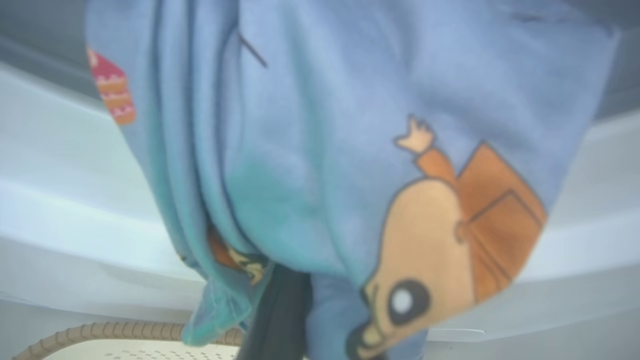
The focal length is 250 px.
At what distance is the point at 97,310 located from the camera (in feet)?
0.637

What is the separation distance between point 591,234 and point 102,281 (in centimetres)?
27.6

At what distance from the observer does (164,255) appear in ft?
0.455

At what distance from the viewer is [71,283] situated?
0.517 ft

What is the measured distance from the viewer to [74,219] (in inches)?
4.79

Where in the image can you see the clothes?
[320,149]

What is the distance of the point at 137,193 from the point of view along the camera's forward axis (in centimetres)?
11.9

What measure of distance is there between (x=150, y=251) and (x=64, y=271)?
0.062 m

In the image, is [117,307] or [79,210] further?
[117,307]

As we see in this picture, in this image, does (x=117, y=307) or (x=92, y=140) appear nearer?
(x=92, y=140)

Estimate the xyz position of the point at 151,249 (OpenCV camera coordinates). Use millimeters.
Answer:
(-93, 43, 136)

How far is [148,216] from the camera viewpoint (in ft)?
0.430

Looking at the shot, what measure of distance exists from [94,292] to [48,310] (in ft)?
0.228

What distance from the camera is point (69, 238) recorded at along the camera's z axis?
0.121 meters

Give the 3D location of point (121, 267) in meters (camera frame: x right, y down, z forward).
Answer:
(-0.112, 0.055, 0.138)

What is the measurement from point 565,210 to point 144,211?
0.204 metres

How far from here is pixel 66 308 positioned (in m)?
0.190
